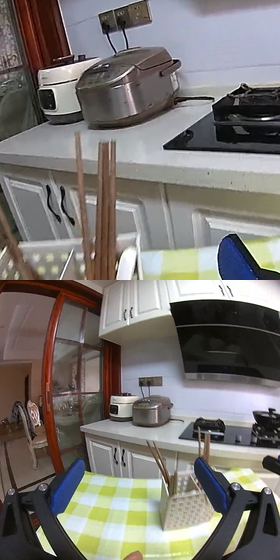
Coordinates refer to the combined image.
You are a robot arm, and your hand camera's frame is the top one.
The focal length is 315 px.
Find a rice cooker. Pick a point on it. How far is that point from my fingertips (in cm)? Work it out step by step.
Where the fingertips would meet: at (109, 244), depth ≈ 12.9 cm
Rice cooker: at (124, 89), depth ≈ 88.6 cm
Ahead = object depth - fingertip depth = 88.6 - 12.9 = 75.7 cm
Right of the fingertips ≈ 5.1 cm
Down from the fingertips ≈ -23.3 cm
Total distance = √(ahead² + right² + down²) = √(75.7² + 5.1² + (-23.3)²) = 79.4 cm
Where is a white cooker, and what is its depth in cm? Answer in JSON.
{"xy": [61, 93], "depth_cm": 112.2}
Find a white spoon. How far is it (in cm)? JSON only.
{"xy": [127, 279], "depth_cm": 28.0}
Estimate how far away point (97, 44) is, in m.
1.334
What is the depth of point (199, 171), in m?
0.540
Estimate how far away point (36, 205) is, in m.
1.044
